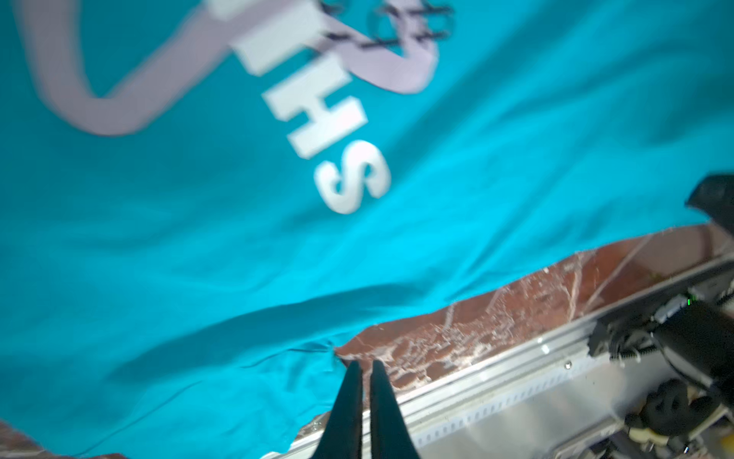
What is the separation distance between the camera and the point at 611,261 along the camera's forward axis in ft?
0.782

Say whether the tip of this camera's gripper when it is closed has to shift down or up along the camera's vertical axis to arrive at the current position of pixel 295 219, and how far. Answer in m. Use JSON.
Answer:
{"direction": "up", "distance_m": 0.055}

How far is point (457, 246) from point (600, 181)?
0.361 ft

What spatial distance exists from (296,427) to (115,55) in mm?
253

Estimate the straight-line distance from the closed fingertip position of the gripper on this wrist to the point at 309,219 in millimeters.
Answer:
71

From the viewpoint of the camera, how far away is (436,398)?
27.8 cm

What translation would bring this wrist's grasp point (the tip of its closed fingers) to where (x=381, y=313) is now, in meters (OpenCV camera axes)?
(0.012, 0.005, 0.086)

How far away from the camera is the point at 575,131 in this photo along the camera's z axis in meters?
0.150

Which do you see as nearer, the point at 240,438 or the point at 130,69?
the point at 130,69

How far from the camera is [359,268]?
0.154 metres

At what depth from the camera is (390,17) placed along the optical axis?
0.098 metres

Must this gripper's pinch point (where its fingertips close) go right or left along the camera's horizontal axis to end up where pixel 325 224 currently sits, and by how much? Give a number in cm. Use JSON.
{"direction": "left", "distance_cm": 2.0}

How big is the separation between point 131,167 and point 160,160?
10mm

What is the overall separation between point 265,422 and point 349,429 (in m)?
0.188

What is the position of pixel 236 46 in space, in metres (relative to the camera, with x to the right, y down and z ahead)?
(-0.045, -0.059, 0.089)

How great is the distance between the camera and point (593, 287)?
0.836 ft

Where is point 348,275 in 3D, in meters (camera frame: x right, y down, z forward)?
(-0.011, 0.026, 0.154)

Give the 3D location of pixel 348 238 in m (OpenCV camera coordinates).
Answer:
(-0.009, 0.005, 0.141)

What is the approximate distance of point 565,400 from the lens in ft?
1.315

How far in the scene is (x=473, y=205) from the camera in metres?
0.156

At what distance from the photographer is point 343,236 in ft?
0.459

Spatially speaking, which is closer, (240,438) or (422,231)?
(422,231)

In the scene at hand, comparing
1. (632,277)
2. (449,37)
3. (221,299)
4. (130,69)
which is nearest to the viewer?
(130,69)

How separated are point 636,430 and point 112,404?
2.970 feet

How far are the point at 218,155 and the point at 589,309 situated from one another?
1.193 ft

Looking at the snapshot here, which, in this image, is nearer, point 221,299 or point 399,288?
point 221,299

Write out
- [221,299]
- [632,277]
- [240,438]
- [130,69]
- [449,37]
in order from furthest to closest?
1. [632,277]
2. [240,438]
3. [221,299]
4. [449,37]
5. [130,69]
